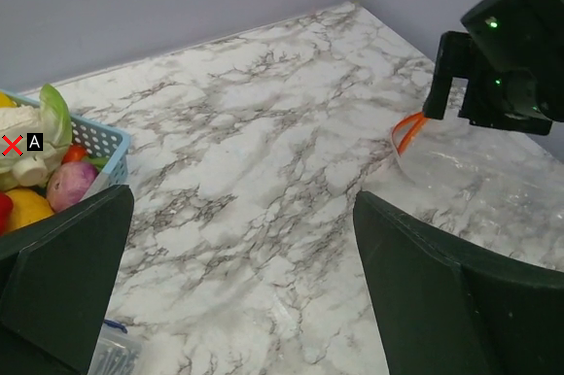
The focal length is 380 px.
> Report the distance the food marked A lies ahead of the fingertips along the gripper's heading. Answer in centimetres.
about 18.5 cm
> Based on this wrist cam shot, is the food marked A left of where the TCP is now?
yep
